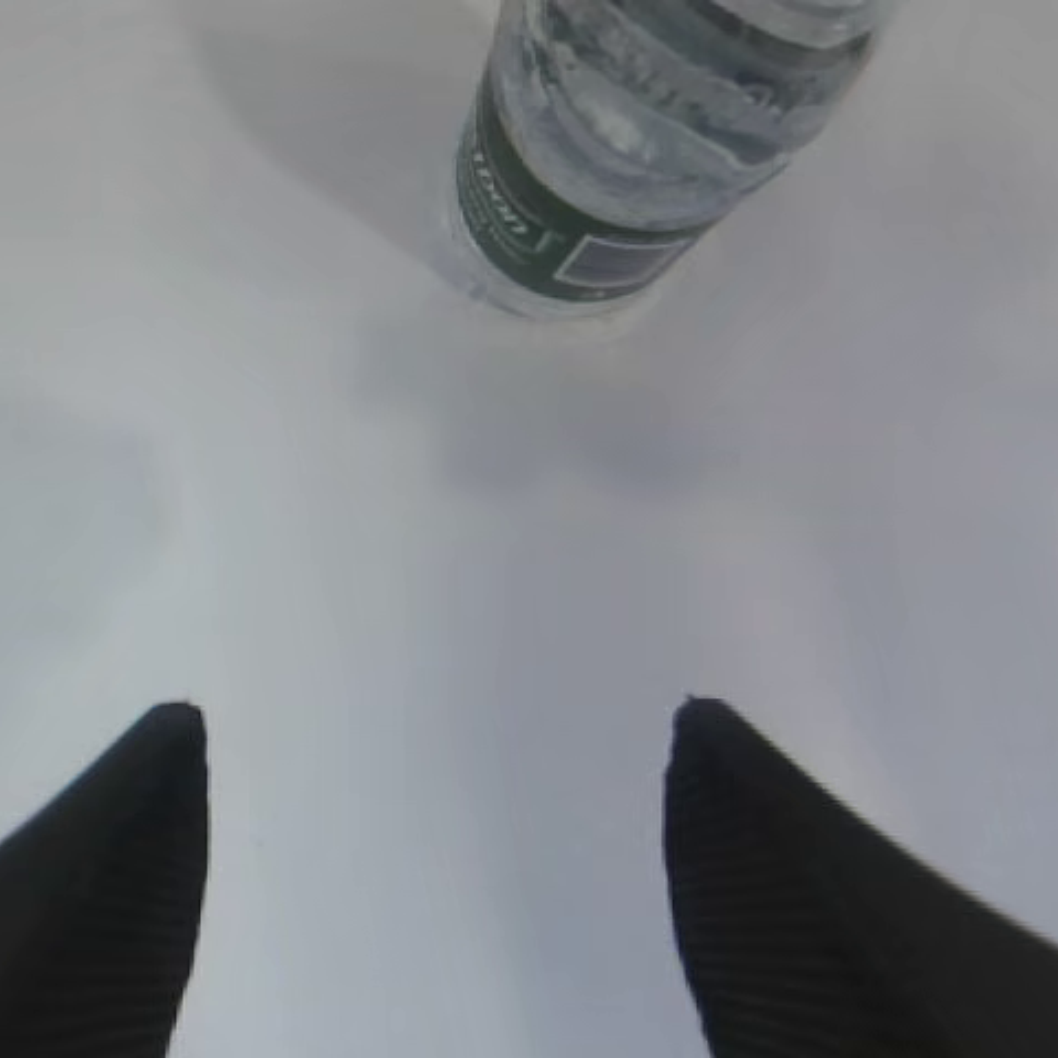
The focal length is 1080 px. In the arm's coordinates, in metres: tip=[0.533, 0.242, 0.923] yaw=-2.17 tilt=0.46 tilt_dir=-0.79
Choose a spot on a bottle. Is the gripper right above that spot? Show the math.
Bottle: pixel (629, 120)
Going straight down, the gripper lands at: (373, 673)
Offset right in the picture: about 0.033 m
Offset up in the picture: about 0.093 m
Picture right, in the arm's axes = (cos(yaw), sin(yaw)) = (cos(-2.17), sin(-2.17)) = (-0.564, -0.826)
Picture up, in the arm's axes = (-sin(yaw), cos(yaw)) = (0.826, -0.564)
Move = offset right * picture right + offset up * picture up = 0.033 * (-0.564, -0.826) + 0.093 * (0.826, -0.564) = (0.058, -0.080) m
Target = tip + move = (0.533, 0.242) + (0.058, -0.080) = (0.591, 0.162) m
Distance to move = sqrt(0.058^2 + (-0.080)^2) = 0.099 m
Lined up (within 0.02 m)? 0.099 >= 0.02, so no
